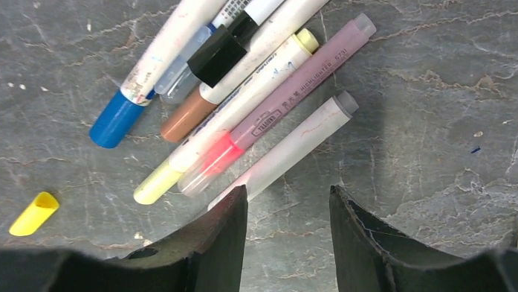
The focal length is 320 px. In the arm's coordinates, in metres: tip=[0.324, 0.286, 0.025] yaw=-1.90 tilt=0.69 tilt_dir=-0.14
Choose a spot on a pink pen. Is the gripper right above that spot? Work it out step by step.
Pink pen: at (349, 39)
Where the gripper would land: (293, 182)
Error right in the picture ≈ 0.026 m
Error up in the picture ≈ 0.066 m
Picture right, in the arm's axes = (cos(yaw), sin(yaw)) = (cos(-1.90), sin(-1.90)) = (-0.323, -0.946)
Picture up, in the arm's axes = (-sin(yaw), cos(yaw)) = (0.946, -0.323)
Move = error right * picture right + error up * picture up = 0.026 * (-0.323, -0.946) + 0.066 * (0.946, -0.323) = (0.054, -0.046) m
Target = tip + move = (0.324, 0.286) + (0.054, -0.046) = (0.378, 0.240) m
Distance to move = sqrt(0.054^2 + (-0.046)^2) = 0.071 m
Lined up (within 0.02 m)? 0.071 >= 0.02, so no
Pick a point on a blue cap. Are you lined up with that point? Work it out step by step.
Blue cap: at (121, 113)
Where the gripper would land: (293, 182)
Error right in the picture ≈ -0.082 m
Error up in the picture ≈ 0.035 m
Picture right, in the arm's axes = (cos(yaw), sin(yaw)) = (cos(-1.90), sin(-1.90)) = (-0.323, -0.946)
Picture up, in the arm's axes = (-sin(yaw), cos(yaw)) = (0.946, -0.323)
Move = error right * picture right + error up * picture up = -0.082 * (-0.323, -0.946) + 0.035 * (0.946, -0.323) = (0.060, 0.066) m
Target = tip + move = (0.324, 0.286) + (0.060, 0.066) = (0.384, 0.352) m
Distance to move = sqrt(0.060^2 + 0.066^2) = 0.089 m
Lined up (within 0.02 m)? 0.089 >= 0.02, so no
